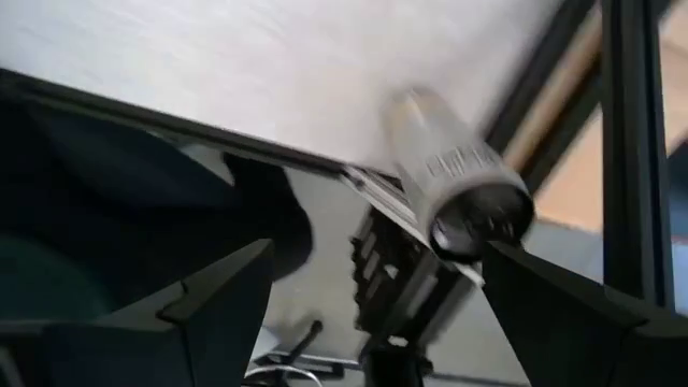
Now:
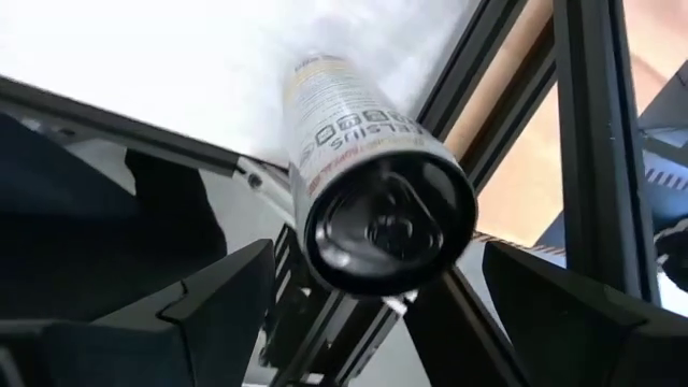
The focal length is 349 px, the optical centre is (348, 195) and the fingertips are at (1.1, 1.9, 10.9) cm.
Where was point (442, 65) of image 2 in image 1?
[507, 90]
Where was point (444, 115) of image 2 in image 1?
[508, 134]
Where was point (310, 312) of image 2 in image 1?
[396, 287]
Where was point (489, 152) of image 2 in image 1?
[543, 165]
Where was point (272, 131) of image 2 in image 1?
[373, 148]
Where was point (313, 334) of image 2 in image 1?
[400, 305]
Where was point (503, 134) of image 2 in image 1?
[554, 153]
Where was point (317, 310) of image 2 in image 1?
[403, 285]
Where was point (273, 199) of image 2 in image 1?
[375, 197]
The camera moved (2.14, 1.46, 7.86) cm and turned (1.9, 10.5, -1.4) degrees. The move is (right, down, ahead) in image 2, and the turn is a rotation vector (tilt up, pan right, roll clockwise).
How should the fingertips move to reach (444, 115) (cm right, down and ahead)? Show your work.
Same point in image 1: (508, 134)
Lens distortion: small
Without the rotation = (508, 134) rotated by (-1.9, -10.5, 1.4) degrees = (436, 152)
Shift in y = 152 - 115 = 37 px
Pixels from centre = 152 - 195 = -43 px
Depth = (focal length * move down - pixels from centre * move ahead) / shift = (349 * 1.46 - (-43) * 7.86) / 37 = (509.54 - (-337.98)) / 37 = 847.52 / 37 = 22.9 cm
Right of the camera = (x - centre x) * depth / focal length = (444 - 348) * 22.9 / 349 = 6.3 cm
Down from the camera = (y - centre y) * depth / focal length = (115 - 195) * 22.9 / 349 = -5.2 cm
From the fingertips = (right, down, depth) - fingertips = (6.3, -5.2, 22.9) - (1.1, 1.9, 10.9) = (5.2, -7.1, 12.0) cm
If I closed now, would that point be between the fingertips? no
